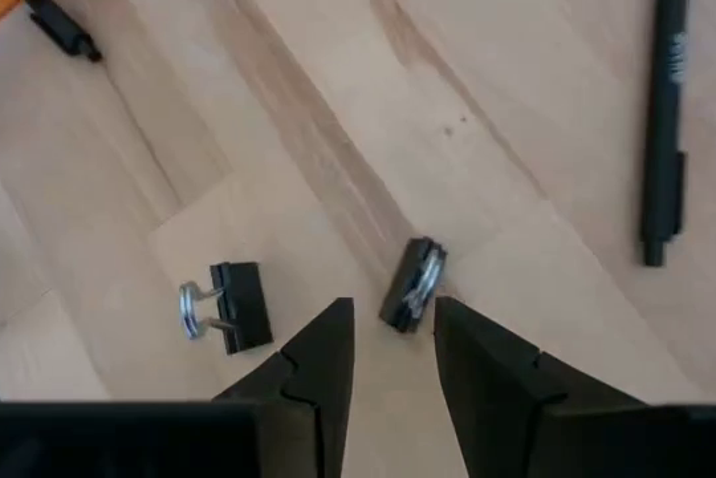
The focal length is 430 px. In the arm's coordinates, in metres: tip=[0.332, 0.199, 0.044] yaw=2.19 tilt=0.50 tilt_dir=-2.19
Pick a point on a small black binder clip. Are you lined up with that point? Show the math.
Small black binder clip: at (411, 287)
Spot straight below the gripper: (401, 306)
Offset right in the picture ~ 0.004 m
Offset up in the picture ~ 0.007 m
Picture right, in the arm's axes = (cos(yaw), sin(yaw)) = (cos(2.19), sin(2.19)) = (-0.580, 0.814)
Picture up, in the arm's axes = (-sin(yaw), cos(yaw)) = (-0.814, -0.580)
Move = offset right * picture right + offset up * picture up = 0.004 * (-0.580, 0.814) + 0.007 * (-0.814, -0.580) = (-0.008, -0.001) m
Goal = tip + move = (0.332, 0.199) + (-0.008, -0.001) = (0.324, 0.198) m
Distance to move = sqrt((-0.008)**2 + (-0.001)**2) = 0.008 m
Lined up (within 0.02 m)? 0.008 < 0.02, so yes
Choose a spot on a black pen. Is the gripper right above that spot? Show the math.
Black pen: at (664, 158)
Spot straight below the gripper: (401, 306)
Offset right in the picture ~ 0.093 m
Offset up in the picture ~ 0.051 m
Picture right, in the arm's axes = (cos(yaw), sin(yaw)) = (cos(2.19), sin(2.19)) = (-0.580, 0.814)
Picture up, in the arm's axes = (-sin(yaw), cos(yaw)) = (-0.814, -0.580)
Move = offset right * picture right + offset up * picture up = 0.093 * (-0.580, 0.814) + 0.051 * (-0.814, -0.580) = (-0.095, 0.046) m
Goal = tip + move = (0.332, 0.199) + (-0.095, 0.046) = (0.237, 0.245) m
Distance to move = sqrt((-0.095)**2 + 0.046**2) = 0.106 m
Lined up (within 0.02 m)? 0.106 >= 0.02, so no
